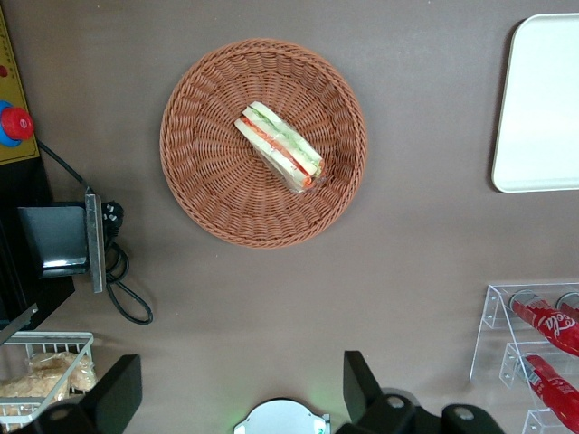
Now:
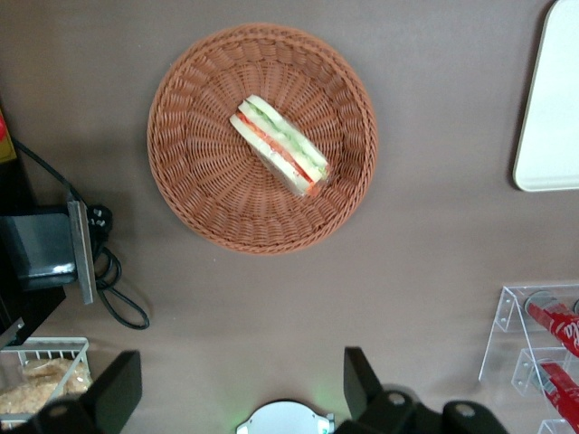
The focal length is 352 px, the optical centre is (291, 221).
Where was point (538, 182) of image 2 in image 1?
[515, 184]
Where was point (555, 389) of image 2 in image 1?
[539, 379]
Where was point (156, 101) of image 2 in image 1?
[169, 105]
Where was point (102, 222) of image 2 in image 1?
[114, 217]
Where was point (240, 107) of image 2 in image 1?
[244, 112]
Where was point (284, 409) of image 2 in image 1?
[281, 407]
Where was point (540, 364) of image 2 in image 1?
[525, 358]
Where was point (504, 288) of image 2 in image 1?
[489, 287]
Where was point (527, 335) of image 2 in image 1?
[512, 331]
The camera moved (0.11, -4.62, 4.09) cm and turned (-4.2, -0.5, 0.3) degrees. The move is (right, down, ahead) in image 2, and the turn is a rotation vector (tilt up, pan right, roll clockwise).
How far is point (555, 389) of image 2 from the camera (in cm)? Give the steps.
In image 1: (539, 379)
Lens distortion: small
Without the rotation = (539, 379) rotated by (4.2, 0.5, -0.3) degrees = (537, 349)
Disparity in y = 349 - 389 = -40 px
Pixels from centre = 349 - 221 = 128 px
Depth = (focal length * move down - pixels from centre * move ahead) / disparity = (352 * (-4.62) - 128 * 4.09) / (-40) = (-1626.24 - 523.52) / (-40) = -2149.76 / (-40) = 53.7 cm
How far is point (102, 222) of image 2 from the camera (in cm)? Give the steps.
In image 1: (114, 217)
Lens distortion: small
Without the rotation = (114, 217) rotated by (4.2, 0.5, -0.3) degrees = (117, 192)
Disparity in y = 192 - 222 = -30 px
Pixels from centre = 192 - 221 = -29 px
Depth = (focal length * move down - pixels from centre * move ahead) / disparity = (352 * (-4.62) - (-29) * 4.09) / (-30) = (-1626.24 - (-118.61)) / (-30) = -1507.63 / (-30) = 50.3 cm
